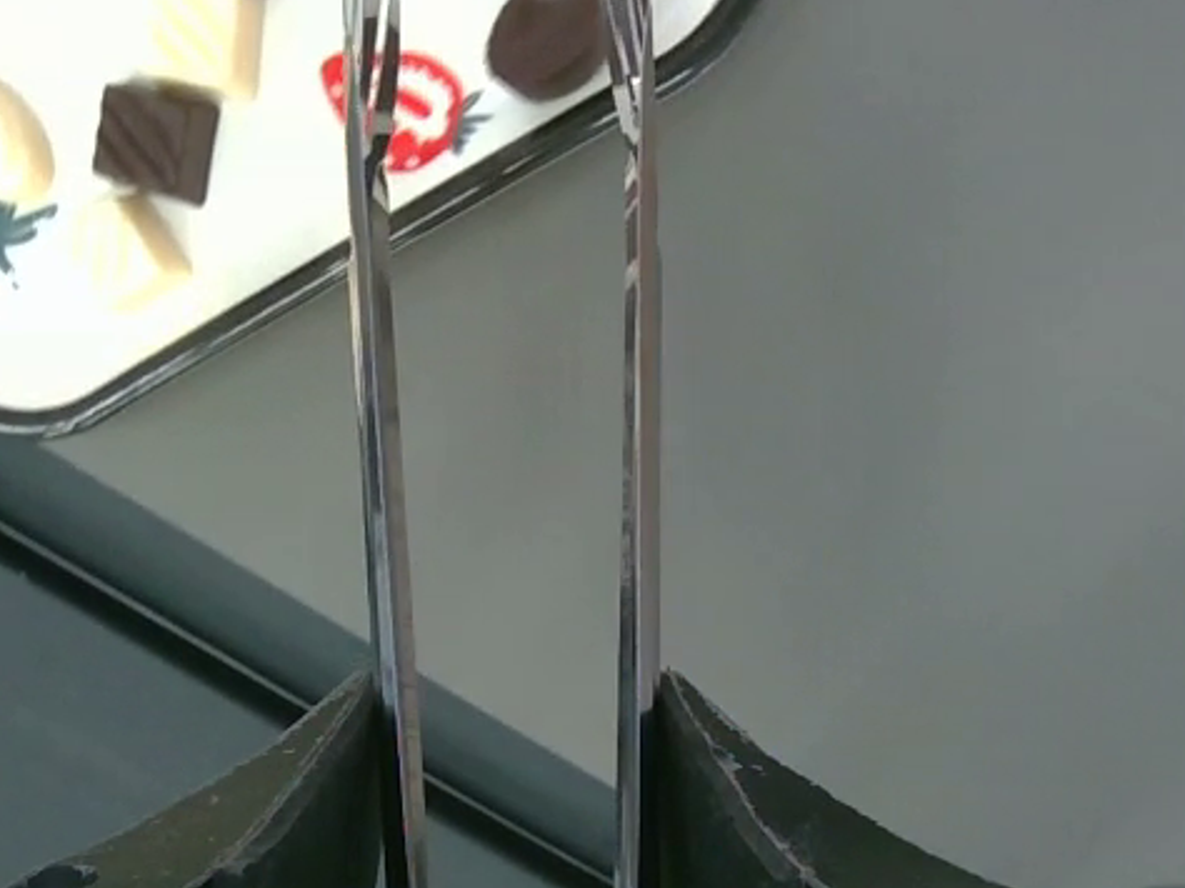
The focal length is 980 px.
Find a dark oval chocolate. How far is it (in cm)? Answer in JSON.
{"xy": [548, 28], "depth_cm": 23.4}
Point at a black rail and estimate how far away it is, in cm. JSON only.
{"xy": [46, 624], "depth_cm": 30.6}
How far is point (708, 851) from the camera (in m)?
0.094
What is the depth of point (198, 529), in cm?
29.7
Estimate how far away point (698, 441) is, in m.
0.276
